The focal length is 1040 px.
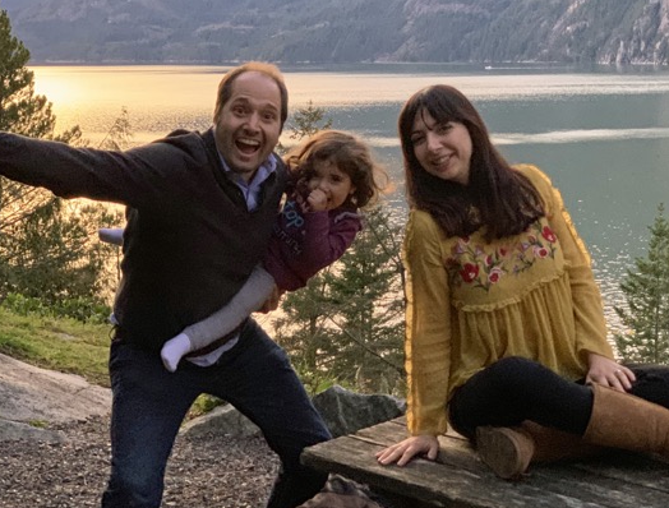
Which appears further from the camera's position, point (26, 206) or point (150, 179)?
point (26, 206)

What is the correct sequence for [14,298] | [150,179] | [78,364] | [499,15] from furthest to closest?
[499,15], [14,298], [78,364], [150,179]

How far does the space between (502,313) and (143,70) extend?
46374 mm

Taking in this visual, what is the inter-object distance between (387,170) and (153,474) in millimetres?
1353

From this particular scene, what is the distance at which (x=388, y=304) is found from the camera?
22.2 m

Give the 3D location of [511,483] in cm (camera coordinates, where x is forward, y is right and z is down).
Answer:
(318, 54, 70)

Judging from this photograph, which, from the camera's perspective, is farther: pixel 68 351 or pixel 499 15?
pixel 499 15

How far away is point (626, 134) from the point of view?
158ft

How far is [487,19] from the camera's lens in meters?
64.1

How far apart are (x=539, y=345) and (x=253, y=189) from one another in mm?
1083

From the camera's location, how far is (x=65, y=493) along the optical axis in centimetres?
486

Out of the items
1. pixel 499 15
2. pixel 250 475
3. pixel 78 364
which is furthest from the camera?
pixel 499 15

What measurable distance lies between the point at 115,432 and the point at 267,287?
0.67 metres

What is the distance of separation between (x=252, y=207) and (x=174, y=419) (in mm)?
726

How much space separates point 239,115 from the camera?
3.37m

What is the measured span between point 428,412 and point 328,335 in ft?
59.4

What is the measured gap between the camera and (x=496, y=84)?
5946cm

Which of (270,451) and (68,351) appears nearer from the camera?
(270,451)

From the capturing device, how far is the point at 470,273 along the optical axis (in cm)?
339

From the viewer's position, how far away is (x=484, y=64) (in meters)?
67.8

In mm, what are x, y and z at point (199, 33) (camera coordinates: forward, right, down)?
(40547, -5253, -8596)

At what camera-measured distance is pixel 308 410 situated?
3.68 metres

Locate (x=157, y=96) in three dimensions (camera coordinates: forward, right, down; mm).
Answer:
(34176, -5792, -5172)
